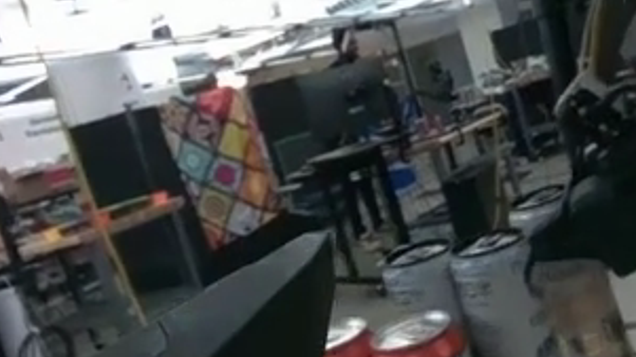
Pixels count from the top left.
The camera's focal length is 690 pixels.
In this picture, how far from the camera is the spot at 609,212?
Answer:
About 0.42 m.
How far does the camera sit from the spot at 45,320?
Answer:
Around 3.50 m.
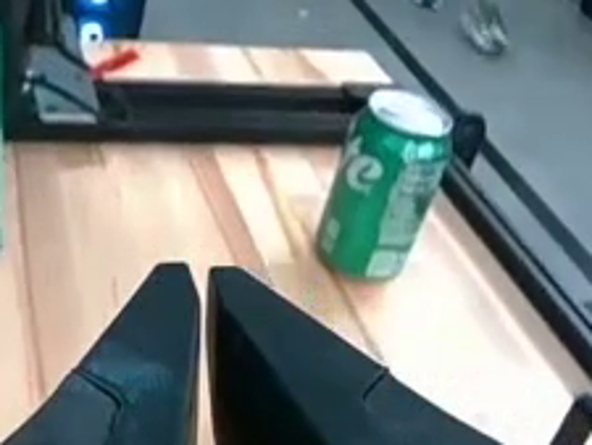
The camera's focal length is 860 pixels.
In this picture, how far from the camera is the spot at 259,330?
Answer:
About 0.09 m.
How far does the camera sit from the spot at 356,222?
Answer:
Around 0.58 m.
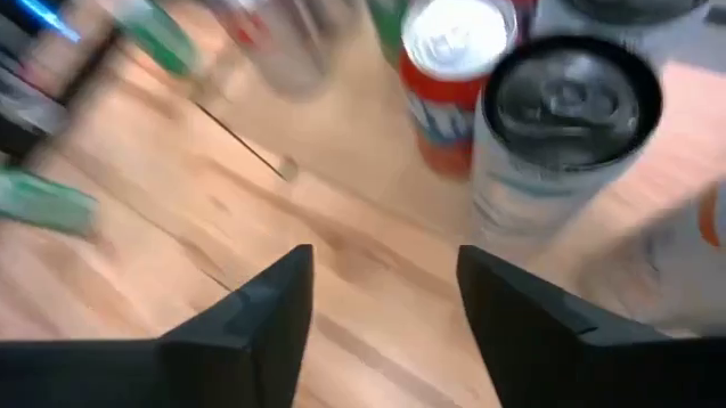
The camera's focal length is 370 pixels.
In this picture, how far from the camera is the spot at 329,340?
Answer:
About 0.40 m.
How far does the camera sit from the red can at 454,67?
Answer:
Around 0.16 m.
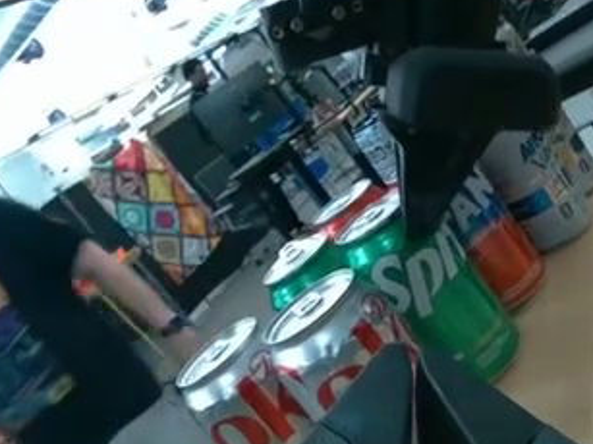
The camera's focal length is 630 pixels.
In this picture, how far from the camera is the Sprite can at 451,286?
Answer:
About 0.35 m.
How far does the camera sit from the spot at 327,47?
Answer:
Around 0.28 m.
